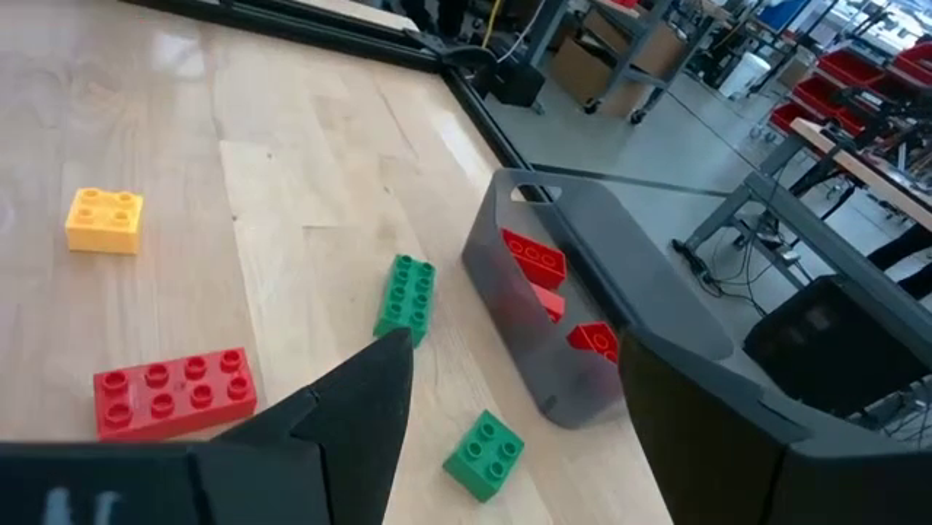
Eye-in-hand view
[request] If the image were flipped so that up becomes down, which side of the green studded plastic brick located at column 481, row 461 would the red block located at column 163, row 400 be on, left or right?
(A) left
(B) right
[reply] (A)
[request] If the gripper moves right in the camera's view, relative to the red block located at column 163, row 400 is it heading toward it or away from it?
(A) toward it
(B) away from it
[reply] (B)
